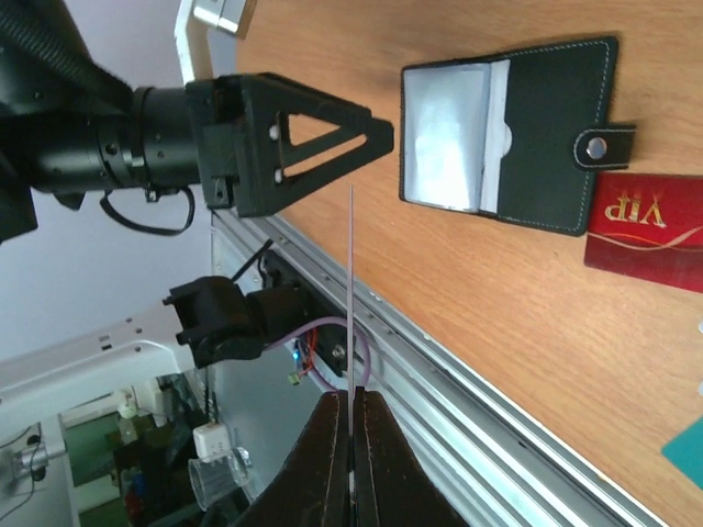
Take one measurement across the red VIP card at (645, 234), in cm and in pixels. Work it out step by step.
Actual size ≈ 5.3 cm
Edges: (643, 278), (649, 175)
Apparent size = √((649 − 643)² + (278 − 175)²) = 103 px
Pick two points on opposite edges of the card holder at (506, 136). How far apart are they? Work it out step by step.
Actual size ≈ 10.3 cm
Edges: (516, 223), (517, 51)
Apparent size = √((517 − 516)² + (223 − 51)²) = 172 px
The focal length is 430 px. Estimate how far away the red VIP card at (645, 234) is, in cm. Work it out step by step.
Distance = focal length × actual size ÷ apparent size = 430 × 5.3 ÷ 103 = 22.1 cm
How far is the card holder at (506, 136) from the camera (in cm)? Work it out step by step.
Distance = focal length × actual size ÷ apparent size = 430 × 10.3 ÷ 172 = 25.8 cm
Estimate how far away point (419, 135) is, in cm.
31.9
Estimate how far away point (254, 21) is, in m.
0.521
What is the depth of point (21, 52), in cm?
18.8
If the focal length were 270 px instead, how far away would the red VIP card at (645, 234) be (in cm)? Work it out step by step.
Distance = focal length × actual size ÷ apparent size = 270 × 5.3 ÷ 103 = 13.9 cm
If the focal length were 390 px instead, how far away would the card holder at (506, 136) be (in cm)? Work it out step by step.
Distance = focal length × actual size ÷ apparent size = 390 × 10.3 ÷ 172 = 23.4 cm
